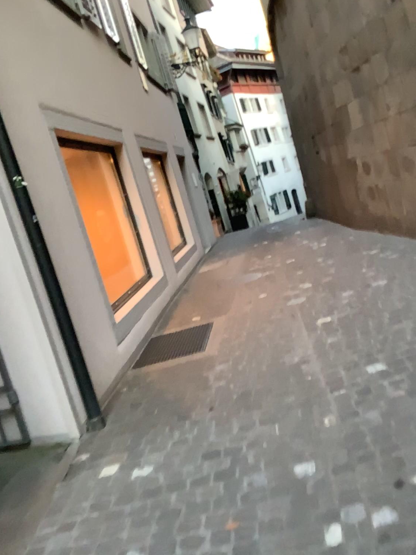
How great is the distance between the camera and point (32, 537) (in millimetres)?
2640

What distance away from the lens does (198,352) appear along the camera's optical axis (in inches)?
192

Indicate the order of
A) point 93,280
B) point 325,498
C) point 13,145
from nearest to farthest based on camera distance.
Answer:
point 325,498
point 13,145
point 93,280

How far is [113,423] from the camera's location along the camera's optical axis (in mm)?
3749

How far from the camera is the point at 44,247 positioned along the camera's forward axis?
12.5 ft

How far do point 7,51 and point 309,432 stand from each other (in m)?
3.32

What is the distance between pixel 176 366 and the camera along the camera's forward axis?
464 centimetres

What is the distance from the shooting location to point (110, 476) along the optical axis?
3018 mm

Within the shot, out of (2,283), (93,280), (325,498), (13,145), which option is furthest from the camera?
(93,280)

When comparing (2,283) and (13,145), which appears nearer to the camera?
(2,283)

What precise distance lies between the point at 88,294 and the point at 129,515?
2.18 metres

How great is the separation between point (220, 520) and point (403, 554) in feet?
2.39

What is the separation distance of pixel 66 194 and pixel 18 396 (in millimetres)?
1604

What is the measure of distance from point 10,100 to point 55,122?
818mm

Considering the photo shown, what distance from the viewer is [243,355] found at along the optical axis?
14.5ft

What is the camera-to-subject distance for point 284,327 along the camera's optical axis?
15.8 ft

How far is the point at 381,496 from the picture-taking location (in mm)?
2252

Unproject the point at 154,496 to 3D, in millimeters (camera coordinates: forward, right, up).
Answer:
(2704, -242, -986)

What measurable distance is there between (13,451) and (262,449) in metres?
1.75

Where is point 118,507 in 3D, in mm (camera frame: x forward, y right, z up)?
(2692, -402, -1030)

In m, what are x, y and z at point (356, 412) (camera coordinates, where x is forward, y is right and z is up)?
(2.95, 0.74, -0.67)
